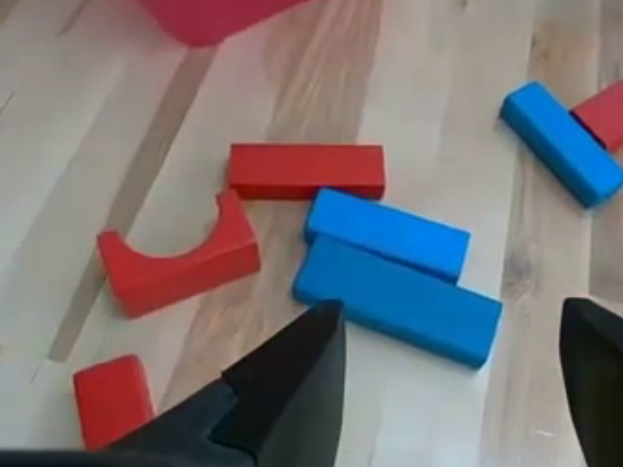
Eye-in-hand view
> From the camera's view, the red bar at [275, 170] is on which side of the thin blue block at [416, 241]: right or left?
left
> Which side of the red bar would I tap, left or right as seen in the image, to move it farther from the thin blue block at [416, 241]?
right
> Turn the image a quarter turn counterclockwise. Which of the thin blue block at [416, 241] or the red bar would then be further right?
the thin blue block
